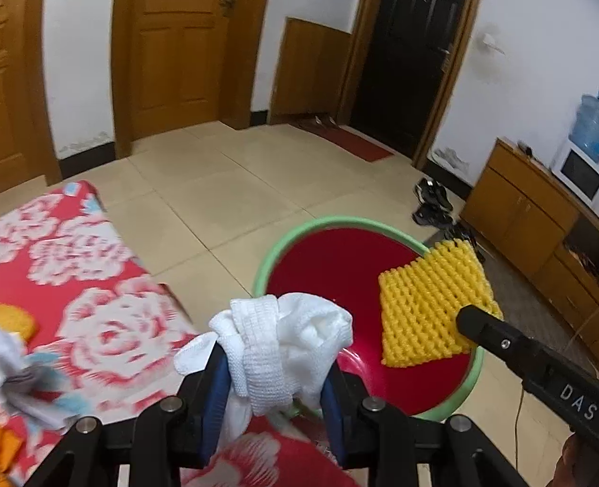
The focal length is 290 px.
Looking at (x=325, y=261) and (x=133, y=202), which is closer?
(x=325, y=261)

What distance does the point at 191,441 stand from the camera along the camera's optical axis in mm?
56

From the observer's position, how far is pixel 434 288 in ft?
0.605

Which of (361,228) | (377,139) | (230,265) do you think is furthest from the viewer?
(377,139)

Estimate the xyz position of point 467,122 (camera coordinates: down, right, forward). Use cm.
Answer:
(-89.8, 121.5, 172.8)

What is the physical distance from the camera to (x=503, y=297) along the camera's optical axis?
3.804 ft

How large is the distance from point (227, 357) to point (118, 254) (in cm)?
18.8

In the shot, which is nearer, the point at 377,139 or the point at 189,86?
the point at 189,86

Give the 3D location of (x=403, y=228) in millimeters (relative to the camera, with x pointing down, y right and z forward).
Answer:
(-84, 523, 1408)

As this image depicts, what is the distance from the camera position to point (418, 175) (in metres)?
2.065

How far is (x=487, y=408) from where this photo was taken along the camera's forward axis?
0.741 m

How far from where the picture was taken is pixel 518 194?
3.948 ft

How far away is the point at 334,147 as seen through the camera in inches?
80.81

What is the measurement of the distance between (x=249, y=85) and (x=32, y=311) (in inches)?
79.75

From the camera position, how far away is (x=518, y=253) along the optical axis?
1288 mm

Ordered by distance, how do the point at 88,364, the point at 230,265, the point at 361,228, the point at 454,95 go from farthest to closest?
the point at 454,95 → the point at 230,265 → the point at 361,228 → the point at 88,364

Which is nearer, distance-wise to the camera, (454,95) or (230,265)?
(230,265)

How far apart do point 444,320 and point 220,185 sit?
1.340 m

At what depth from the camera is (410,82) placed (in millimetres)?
2017

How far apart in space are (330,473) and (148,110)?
2039mm

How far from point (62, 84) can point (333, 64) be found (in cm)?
200.6

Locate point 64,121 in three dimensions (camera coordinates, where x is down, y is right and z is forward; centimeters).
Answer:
(-68.1, -118.2, 104.4)

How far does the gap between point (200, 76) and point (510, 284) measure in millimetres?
2309
